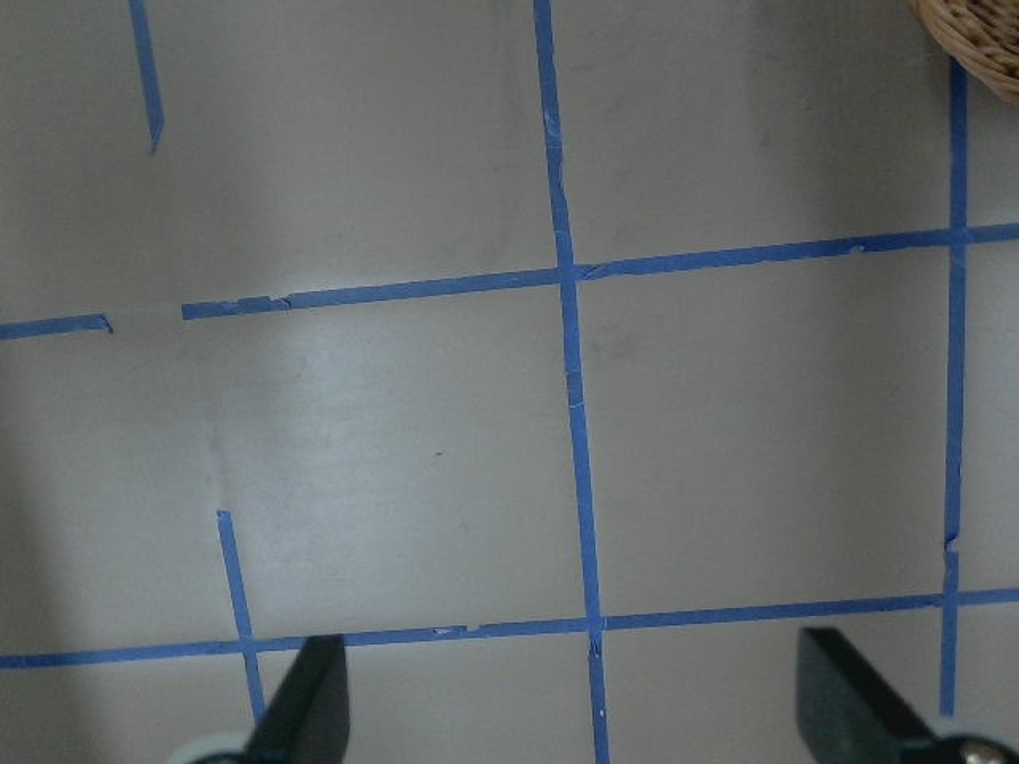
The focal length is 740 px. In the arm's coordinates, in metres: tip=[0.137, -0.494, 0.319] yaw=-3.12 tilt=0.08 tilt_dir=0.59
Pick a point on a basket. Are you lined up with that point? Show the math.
Basket: at (970, 32)
Where the gripper would land: (564, 405)
Gap right in the picture ≈ 0.198 m
Gap up in the picture ≈ 0.197 m
Picture right, in the arm's axes = (cos(yaw), sin(yaw)) = (cos(-3.12), sin(-3.12)) = (-1.000, -0.022)
Picture up, in the arm's axes = (-sin(yaw), cos(yaw)) = (0.022, -1.000)
Move = gap right × picture right + gap up × picture up = 0.198 × (-1.000, -0.022) + 0.197 × (0.022, -1.000) = (-0.194, -0.201) m
New position = tip + move = (0.137, -0.494) + (-0.194, -0.201) = (-0.057, -0.695) m
Distance to move = √((-0.194)² + (-0.201)²) = 0.279 m
Lined up (within 0.02 m)? 0.279 ≥ 0.02, so no
